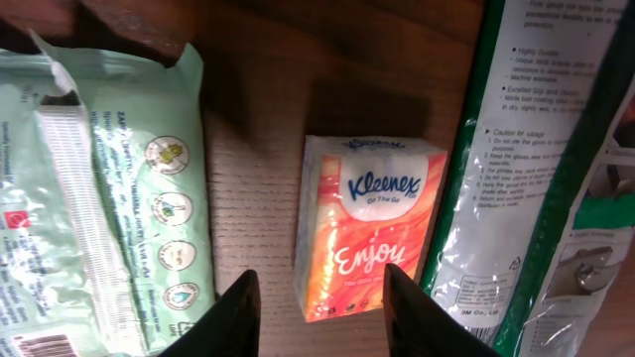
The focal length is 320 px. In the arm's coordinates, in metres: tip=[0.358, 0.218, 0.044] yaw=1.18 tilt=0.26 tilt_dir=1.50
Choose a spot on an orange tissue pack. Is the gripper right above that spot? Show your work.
Orange tissue pack: at (371, 175)
Where the gripper would land: (286, 217)
Error right in the image ~ 0.025 m
Error up in the image ~ 0.030 m
Image right, in the arm's axes = (cos(yaw), sin(yaw)) = (cos(1.18), sin(1.18)) = (0.381, 0.925)
Image up, in the arm's axes = (-sin(yaw), cos(yaw)) = (-0.925, 0.381)
Move = error right * image right + error up * image up = 0.025 * (0.381, 0.925) + 0.030 * (-0.925, 0.381) = (-0.018, 0.035) m
Target = tip + move = (0.358, 0.218) + (-0.018, 0.035) = (0.340, 0.253) m
Distance to move = sqrt((-0.018)**2 + 0.035**2) = 0.039 m
Lined up (within 0.02 m)? 0.039 >= 0.02, so no
